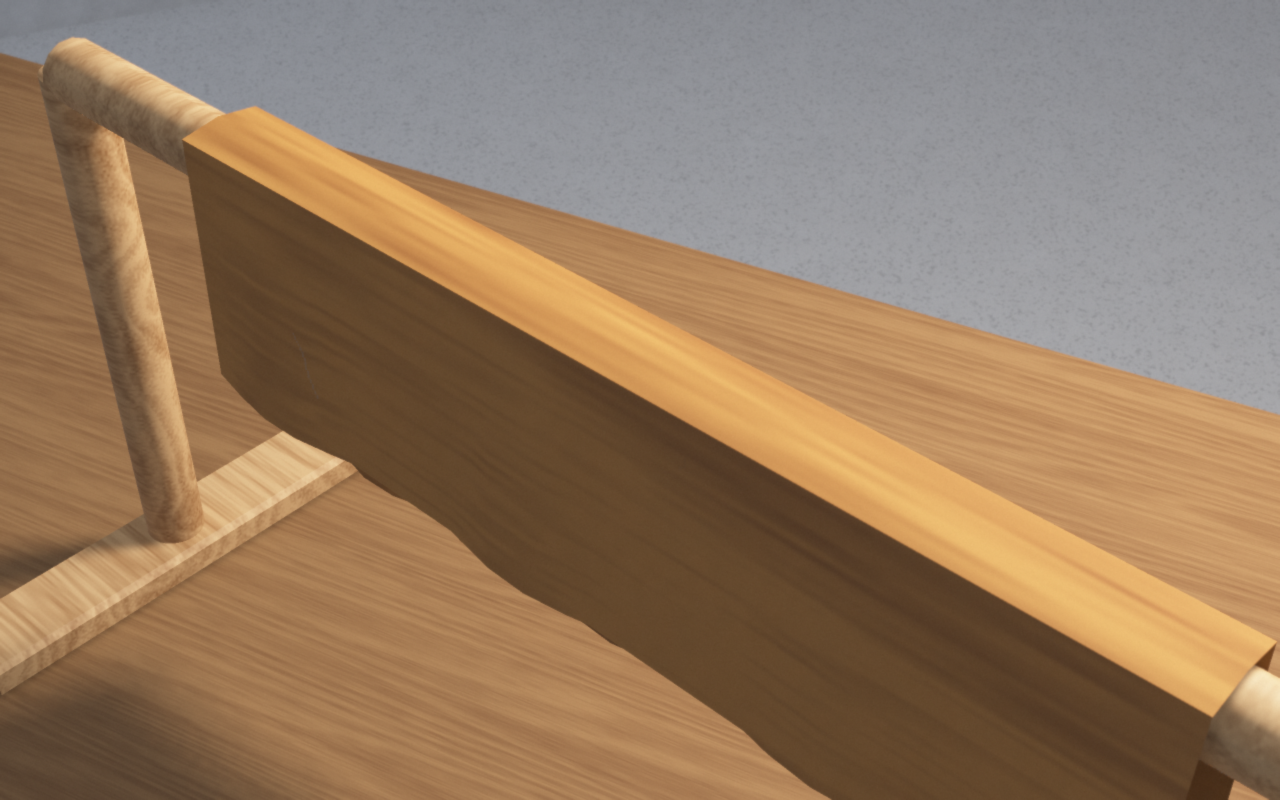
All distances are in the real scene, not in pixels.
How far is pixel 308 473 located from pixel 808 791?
0.709ft

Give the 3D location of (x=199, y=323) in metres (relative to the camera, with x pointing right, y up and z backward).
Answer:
(-0.181, 0.031, -0.716)

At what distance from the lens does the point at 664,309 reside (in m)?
0.723

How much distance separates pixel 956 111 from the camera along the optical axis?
247.8 cm

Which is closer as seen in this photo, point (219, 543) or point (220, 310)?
point (220, 310)

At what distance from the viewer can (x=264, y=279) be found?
0.444 metres

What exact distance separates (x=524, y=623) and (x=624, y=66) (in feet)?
6.847

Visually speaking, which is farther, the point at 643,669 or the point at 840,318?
the point at 840,318

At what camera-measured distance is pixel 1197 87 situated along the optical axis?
253.0 cm

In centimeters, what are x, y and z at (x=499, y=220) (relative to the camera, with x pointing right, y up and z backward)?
(-6.3, 8.0, -77.7)

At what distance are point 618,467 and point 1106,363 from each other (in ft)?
5.657

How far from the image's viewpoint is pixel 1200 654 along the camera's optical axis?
0.301 m

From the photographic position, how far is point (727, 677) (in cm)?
38.1

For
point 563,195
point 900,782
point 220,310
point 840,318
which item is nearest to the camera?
point 900,782

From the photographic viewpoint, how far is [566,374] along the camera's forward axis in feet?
1.229

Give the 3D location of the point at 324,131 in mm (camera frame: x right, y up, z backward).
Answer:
(-442, 376, -2440)

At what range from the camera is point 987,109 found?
2482 millimetres

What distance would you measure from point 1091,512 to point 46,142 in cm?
51.8

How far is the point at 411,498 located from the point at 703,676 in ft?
0.325

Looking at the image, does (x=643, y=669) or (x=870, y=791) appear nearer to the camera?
(x=870, y=791)

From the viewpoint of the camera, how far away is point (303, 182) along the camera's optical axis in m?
0.426

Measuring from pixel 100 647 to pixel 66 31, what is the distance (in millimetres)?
2321

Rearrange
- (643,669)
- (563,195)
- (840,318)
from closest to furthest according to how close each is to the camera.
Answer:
1. (643,669)
2. (840,318)
3. (563,195)
